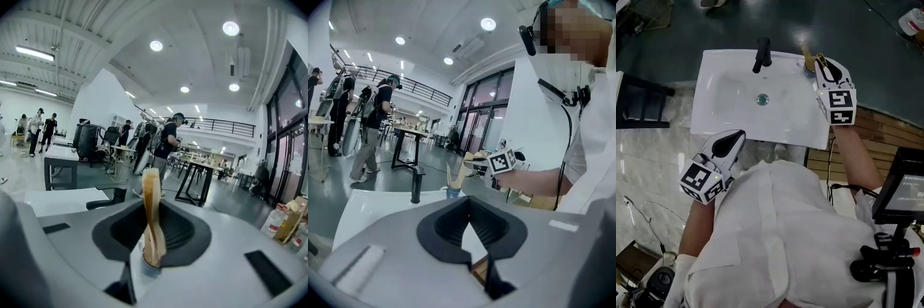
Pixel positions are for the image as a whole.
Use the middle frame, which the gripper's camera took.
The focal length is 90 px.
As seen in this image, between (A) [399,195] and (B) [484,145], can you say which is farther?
(B) [484,145]

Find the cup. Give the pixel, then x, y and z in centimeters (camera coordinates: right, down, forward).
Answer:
(453,193), at (-4.5, 21.0, 46.2)

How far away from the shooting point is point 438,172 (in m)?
2.025

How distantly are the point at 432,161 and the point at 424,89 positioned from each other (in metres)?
5.388

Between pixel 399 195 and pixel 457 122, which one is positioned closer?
pixel 399 195

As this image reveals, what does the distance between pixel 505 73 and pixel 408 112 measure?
7490 mm

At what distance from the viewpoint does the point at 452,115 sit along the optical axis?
556.6 centimetres

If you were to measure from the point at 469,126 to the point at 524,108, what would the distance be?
9.399 ft

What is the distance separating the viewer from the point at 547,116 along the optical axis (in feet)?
5.243

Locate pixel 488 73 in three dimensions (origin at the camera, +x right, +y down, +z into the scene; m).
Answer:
(1.300, -4.243, 3.661)

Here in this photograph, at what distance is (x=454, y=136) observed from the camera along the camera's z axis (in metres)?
4.667

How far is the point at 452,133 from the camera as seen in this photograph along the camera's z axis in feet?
15.427

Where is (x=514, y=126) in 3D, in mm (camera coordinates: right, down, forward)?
(1518, -825, 2350)

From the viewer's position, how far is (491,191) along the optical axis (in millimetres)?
1716

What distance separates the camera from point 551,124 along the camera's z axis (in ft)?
5.007

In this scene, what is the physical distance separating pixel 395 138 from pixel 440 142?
2.735 meters

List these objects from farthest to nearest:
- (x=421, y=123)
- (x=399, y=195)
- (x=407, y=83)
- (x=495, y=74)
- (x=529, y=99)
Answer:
(x=407, y=83)
(x=495, y=74)
(x=529, y=99)
(x=421, y=123)
(x=399, y=195)

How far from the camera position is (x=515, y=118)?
2.309 metres
